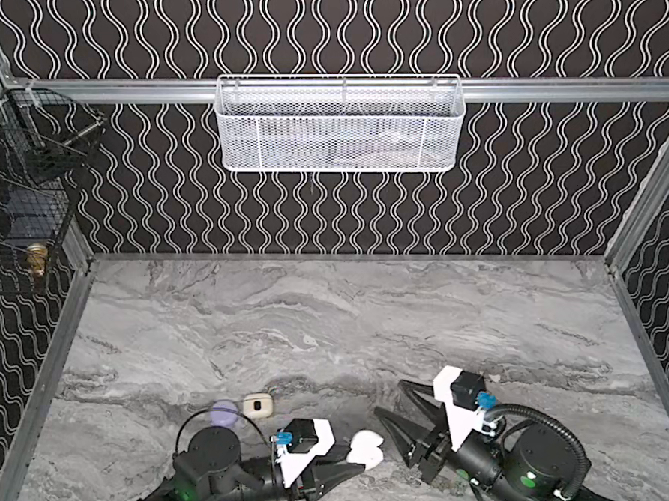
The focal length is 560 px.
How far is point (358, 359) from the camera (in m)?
1.060
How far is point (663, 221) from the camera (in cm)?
111.7
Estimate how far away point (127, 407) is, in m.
1.000
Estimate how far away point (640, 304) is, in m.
1.187
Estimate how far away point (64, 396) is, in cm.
101.7
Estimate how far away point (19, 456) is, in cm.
99.2
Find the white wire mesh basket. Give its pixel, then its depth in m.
(264, 122), 1.039 m
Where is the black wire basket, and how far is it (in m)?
(1, 225), 0.955 m
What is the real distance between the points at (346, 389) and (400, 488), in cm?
20.3
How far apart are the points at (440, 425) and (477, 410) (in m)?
0.058
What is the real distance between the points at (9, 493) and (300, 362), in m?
0.540
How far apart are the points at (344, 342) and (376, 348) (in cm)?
6.4
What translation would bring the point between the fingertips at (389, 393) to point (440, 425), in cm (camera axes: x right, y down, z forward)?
4.9, 2.7, -6.6
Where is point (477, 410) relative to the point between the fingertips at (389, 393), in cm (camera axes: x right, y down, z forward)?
7.8, 0.2, -10.9
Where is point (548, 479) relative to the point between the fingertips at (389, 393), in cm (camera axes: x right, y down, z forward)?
13.3, 6.1, -15.9
